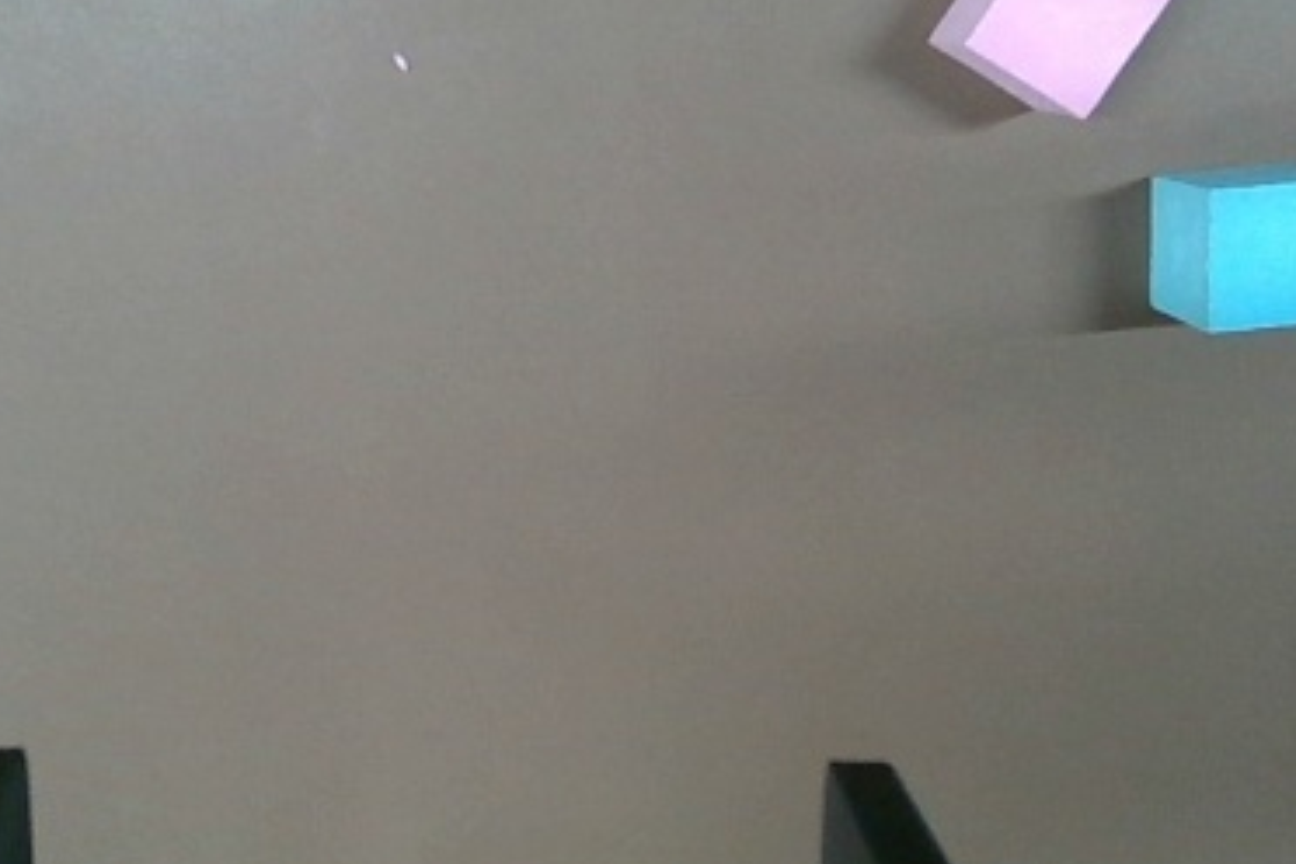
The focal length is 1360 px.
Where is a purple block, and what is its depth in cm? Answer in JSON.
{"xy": [1053, 8], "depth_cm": 54.0}
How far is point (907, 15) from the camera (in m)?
0.60
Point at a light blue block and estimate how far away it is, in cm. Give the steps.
Position in the image: (1248, 242)
Edges: (1252, 168), (1252, 329)
Span in pixels = 329 - 168 = 161 px
Physical span ≈ 6.7 cm
Distance from the camera = focal length × physical span / span in pixels = 1360 × 6.7 / 161 = 56.6 cm
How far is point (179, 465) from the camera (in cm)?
65.9
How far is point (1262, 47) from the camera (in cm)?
59.7
